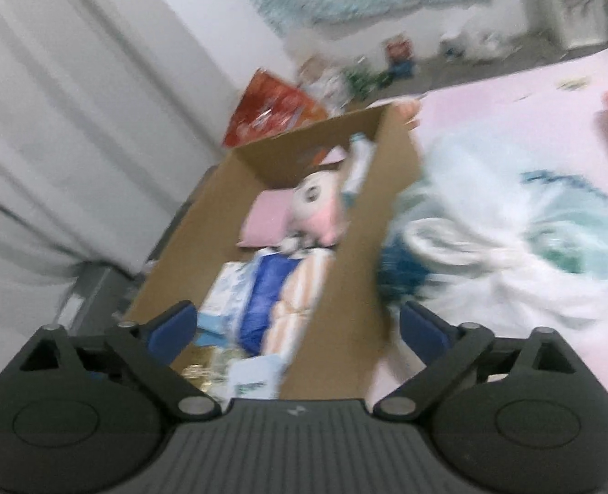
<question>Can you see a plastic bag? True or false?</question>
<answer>true</answer>
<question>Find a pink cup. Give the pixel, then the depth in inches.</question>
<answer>no pink cup in this image</answer>
